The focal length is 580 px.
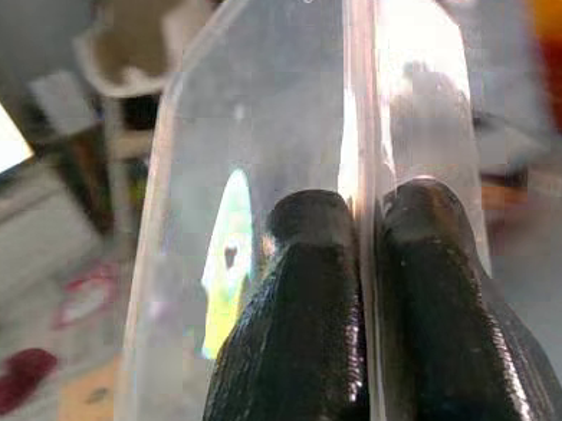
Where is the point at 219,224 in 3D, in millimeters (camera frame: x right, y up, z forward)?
(-20, -5, 195)

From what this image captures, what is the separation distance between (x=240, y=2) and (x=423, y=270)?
15.7 cm

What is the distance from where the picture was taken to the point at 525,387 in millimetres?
58

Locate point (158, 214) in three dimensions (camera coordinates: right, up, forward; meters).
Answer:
(-0.046, -0.001, 0.226)

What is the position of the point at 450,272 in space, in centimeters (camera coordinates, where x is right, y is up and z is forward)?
(2.0, -0.7, 6.9)

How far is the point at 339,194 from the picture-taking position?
97 mm

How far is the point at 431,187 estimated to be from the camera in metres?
0.091

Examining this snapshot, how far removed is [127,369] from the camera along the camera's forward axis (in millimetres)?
210

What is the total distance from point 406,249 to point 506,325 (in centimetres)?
1.7

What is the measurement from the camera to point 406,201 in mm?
88

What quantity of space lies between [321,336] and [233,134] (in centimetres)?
13.8

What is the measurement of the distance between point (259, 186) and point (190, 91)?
0.071m

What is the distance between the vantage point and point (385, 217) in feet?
0.295

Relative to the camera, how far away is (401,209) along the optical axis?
8.7cm

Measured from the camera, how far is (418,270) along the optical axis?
0.071m

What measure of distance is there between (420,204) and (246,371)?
0.126ft

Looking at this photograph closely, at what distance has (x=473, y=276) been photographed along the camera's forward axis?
69 millimetres
